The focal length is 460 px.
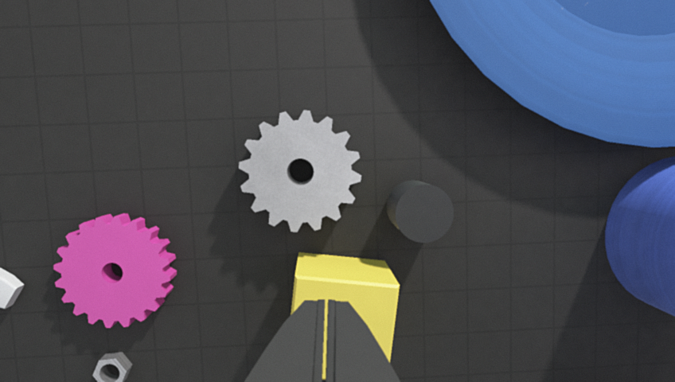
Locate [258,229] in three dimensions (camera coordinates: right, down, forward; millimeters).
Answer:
(-36, 17, 205)

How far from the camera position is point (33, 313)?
0.670 feet

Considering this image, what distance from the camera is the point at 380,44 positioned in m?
0.200

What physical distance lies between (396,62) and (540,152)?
0.255 ft

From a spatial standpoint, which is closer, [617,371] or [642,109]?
[642,109]

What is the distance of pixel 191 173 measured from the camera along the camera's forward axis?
0.662ft

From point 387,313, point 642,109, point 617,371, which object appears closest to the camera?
point 387,313

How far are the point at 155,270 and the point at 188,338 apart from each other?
0.122ft

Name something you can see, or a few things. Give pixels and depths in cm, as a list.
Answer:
- nut (115, 360): 20.1 cm
- gear (290, 192): 18.7 cm
- cube (352, 286): 16.9 cm
- cap (420, 211): 18.4 cm

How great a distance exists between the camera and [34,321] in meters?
0.205

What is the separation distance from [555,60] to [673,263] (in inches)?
3.62

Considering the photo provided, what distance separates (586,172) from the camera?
210 mm

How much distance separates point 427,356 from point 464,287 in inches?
1.46

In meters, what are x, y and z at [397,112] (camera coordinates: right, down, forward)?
(0.027, -0.035, 0.203)

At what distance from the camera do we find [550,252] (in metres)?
0.213

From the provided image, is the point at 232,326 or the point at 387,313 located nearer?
the point at 387,313

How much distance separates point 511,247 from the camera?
0.694ft

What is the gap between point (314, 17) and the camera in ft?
0.649
